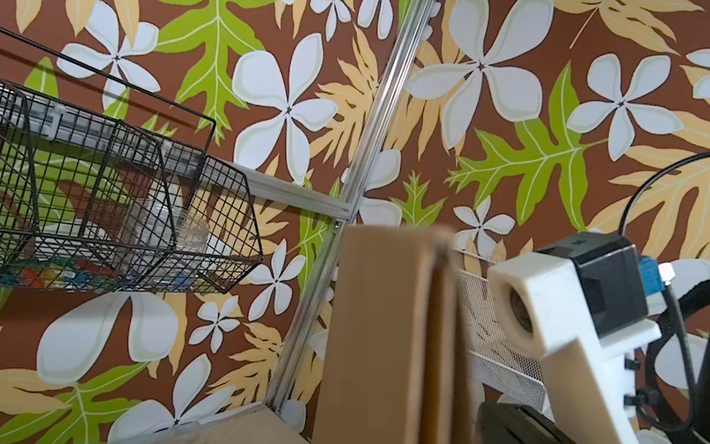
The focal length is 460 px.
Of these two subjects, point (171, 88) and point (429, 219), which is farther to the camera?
point (429, 219)

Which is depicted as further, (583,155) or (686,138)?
(583,155)

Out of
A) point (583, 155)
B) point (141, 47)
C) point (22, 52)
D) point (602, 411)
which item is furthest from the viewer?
point (583, 155)

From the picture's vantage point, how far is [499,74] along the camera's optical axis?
0.752 meters

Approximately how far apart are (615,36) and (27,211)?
75.8 cm

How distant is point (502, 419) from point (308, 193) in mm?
575

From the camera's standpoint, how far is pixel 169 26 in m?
0.499

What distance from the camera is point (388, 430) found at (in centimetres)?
9.4

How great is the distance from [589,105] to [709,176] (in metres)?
0.176

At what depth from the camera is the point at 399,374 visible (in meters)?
0.095

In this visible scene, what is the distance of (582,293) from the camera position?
16.5 cm

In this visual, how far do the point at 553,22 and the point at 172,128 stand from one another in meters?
0.577

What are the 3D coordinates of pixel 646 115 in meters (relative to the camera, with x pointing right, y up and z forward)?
(0.400, 0.136, 0.626)

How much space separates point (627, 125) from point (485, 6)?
0.303m

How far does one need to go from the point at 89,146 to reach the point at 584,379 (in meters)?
0.465

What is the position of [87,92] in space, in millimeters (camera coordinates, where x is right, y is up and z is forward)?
(-260, 117, 457)

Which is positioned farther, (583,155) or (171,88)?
(583,155)

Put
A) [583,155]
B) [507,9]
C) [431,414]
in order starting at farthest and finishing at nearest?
[507,9] > [583,155] > [431,414]

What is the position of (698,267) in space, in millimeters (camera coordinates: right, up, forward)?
(438, -54, 574)

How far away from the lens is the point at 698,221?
58.0 centimetres

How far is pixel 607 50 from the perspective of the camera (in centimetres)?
66.5

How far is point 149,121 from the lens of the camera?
518mm

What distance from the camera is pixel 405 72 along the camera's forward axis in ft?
2.774
